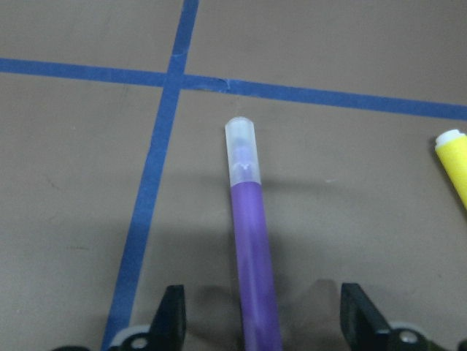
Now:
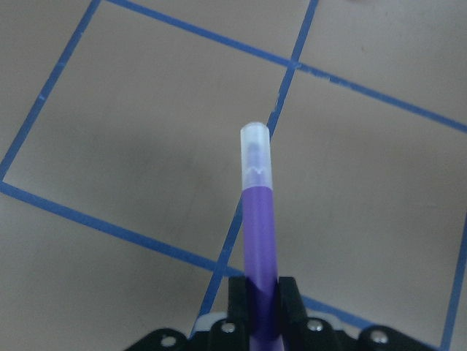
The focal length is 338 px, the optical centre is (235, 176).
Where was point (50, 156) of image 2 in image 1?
out of view
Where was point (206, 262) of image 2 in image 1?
[149, 83]
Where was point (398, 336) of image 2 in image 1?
on the gripper
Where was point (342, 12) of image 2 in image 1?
out of view
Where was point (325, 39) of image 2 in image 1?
out of view
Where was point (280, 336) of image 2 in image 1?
on the gripper
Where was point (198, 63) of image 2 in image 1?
out of view
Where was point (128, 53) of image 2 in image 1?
out of view
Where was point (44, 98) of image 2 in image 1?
out of view
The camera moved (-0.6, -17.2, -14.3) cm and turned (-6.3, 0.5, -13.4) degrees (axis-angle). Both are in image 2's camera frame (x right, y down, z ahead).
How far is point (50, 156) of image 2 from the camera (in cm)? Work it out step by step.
Match in image 1: out of view, so can't triangulate
Estimated depth ≈ 34.6 cm
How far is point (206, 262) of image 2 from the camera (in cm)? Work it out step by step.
Match in image 1: (149, 83)
Lens distortion: small
Without the rotation = (149, 83) rotated by (6.3, -0.5, 13.4) degrees = (172, 23)
Parallax in y = 23 - 262 = -239 px
Pixels from centre = 23 - 176 = -153 px
Depth = (focal length * move down - pixels from centre * move ahead) / parallax = (338 * (-17.2) - (-153) * (-14.3)) / (-239) = (-5813.6 - 2187.9) / (-239) = -8001.5 / (-239) = 33.5 cm
